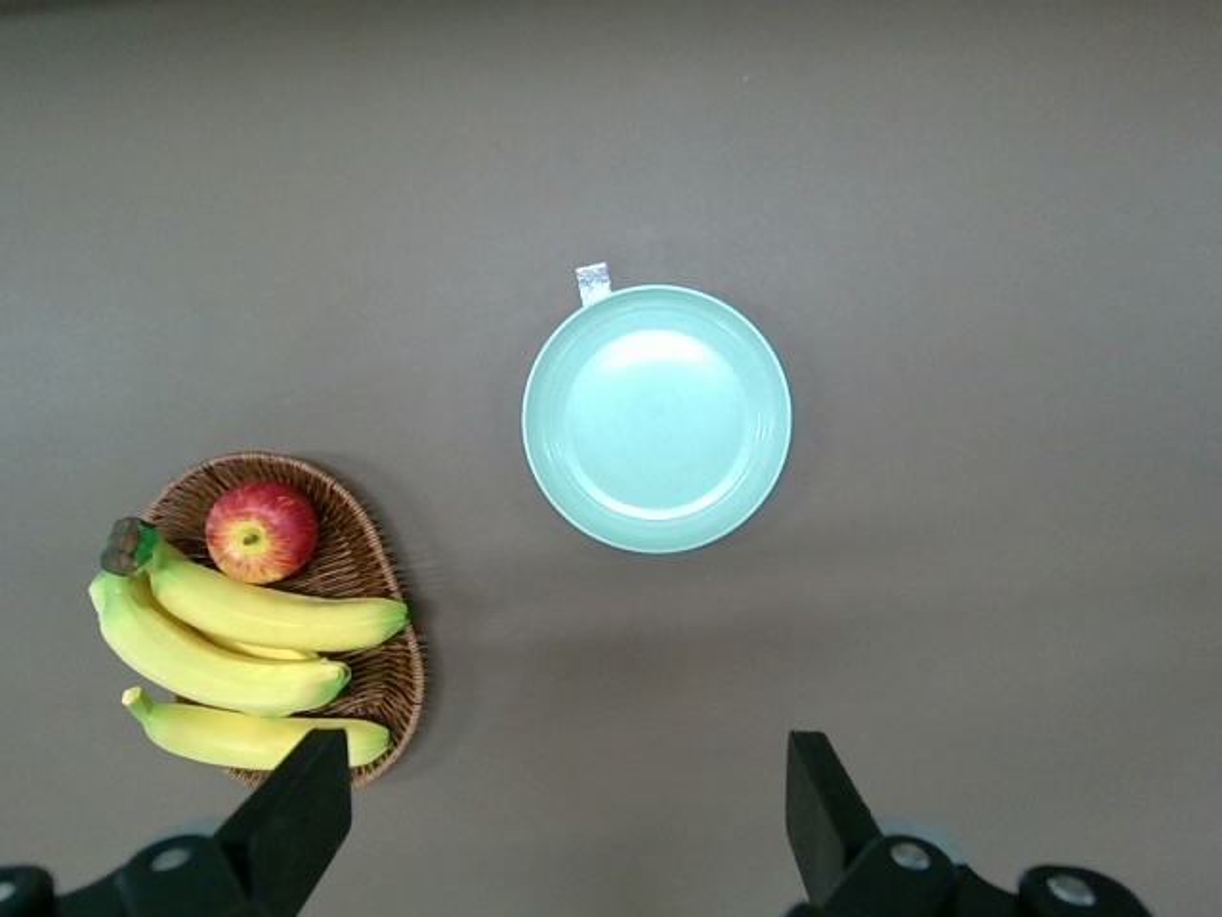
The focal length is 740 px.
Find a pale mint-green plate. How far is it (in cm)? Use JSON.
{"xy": [655, 405], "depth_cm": 56.2}
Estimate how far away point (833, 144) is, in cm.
54.2
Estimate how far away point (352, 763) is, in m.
0.56
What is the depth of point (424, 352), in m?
0.57
